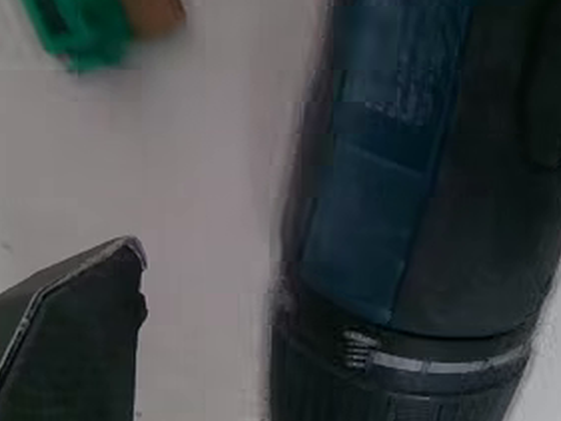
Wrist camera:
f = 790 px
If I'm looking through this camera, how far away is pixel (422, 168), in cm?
9.1 cm from the camera.
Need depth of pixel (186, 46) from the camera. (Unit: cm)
11.9 cm, roughly.
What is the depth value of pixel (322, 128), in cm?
Depth: 9.4 cm.
